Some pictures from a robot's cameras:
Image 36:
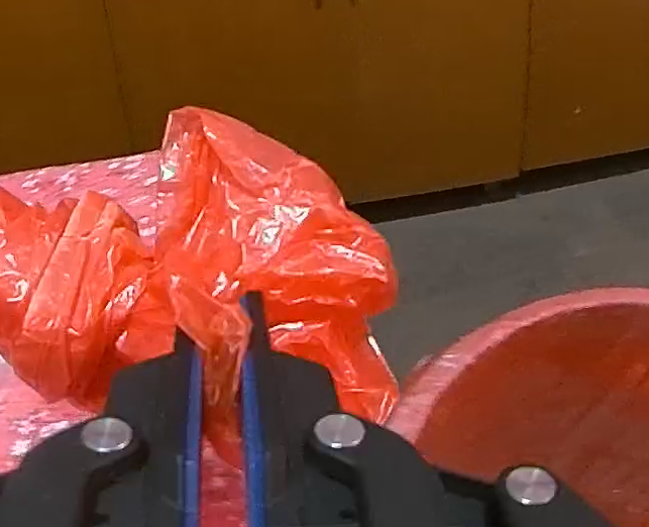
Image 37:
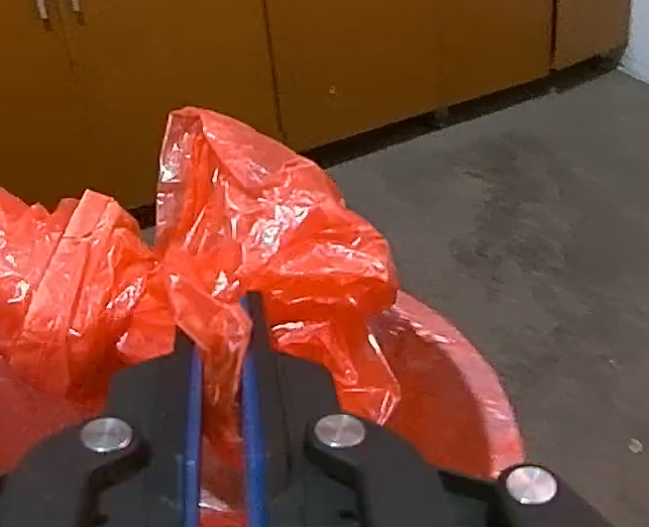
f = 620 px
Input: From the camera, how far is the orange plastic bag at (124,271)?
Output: 12.9 centimetres
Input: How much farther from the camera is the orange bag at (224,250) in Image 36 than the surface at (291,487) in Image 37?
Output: 5.2 centimetres
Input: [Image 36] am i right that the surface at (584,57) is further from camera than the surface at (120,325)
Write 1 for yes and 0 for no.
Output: 1
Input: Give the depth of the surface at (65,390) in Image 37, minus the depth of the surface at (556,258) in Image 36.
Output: -102.1 centimetres
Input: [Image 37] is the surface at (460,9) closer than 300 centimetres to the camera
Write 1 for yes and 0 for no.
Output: 1
